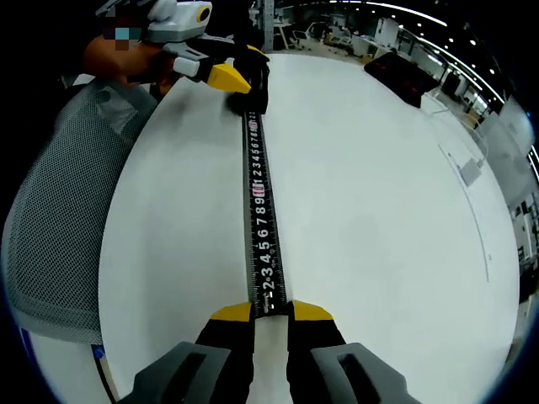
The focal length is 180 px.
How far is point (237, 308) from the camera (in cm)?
9.0
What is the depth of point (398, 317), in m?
0.115
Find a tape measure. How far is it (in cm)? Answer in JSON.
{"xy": [264, 263], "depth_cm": 11.7}
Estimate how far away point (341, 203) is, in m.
0.163
